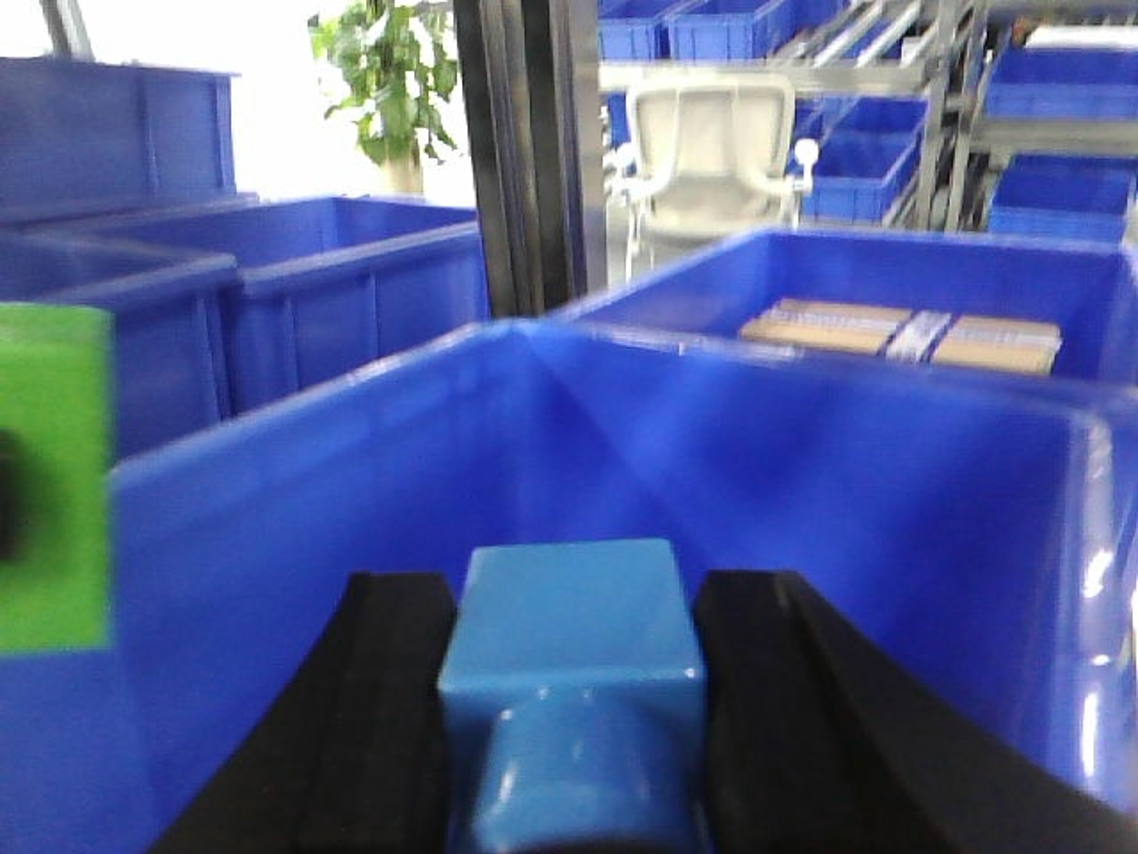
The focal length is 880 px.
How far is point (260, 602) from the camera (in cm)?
38.5
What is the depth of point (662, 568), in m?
0.114
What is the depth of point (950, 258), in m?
0.824
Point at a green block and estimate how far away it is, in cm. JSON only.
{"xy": [54, 347], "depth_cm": 16.4}
